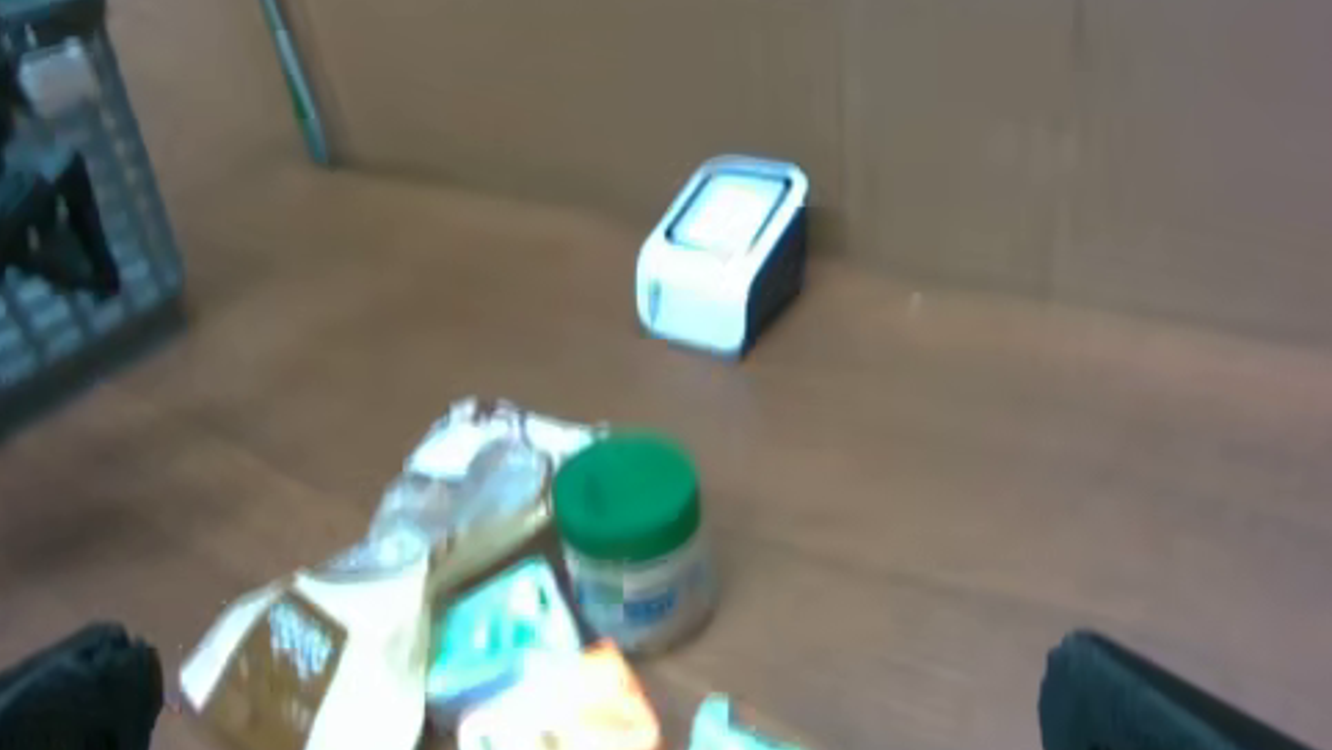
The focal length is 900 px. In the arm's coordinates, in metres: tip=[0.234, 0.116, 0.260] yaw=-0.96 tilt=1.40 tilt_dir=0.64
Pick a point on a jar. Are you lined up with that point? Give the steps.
Jar: at (630, 539)
Where the gripper would land, going straight down: below the picture
Error right in the picture ≈ -0.023 m
Error up in the picture ≈ 0.208 m
Picture right, in the arm's axes = (cos(yaw), sin(yaw)) = (cos(-0.96), sin(-0.96)) = (0.574, -0.819)
Picture up, in the arm's axes = (-sin(yaw), cos(yaw)) = (0.819, 0.574)
Move = error right × picture right + error up × picture up = -0.023 × (0.574, -0.819) + 0.208 × (0.819, 0.574) = (0.157, 0.138) m
Goal = tip + move = (0.234, 0.116) + (0.157, 0.138) = (0.391, 0.254) m
Distance to move = √(0.157² + 0.138²) = 0.209 m
Lined up (within 0.02 m)? 0.209 ≥ 0.02, so no
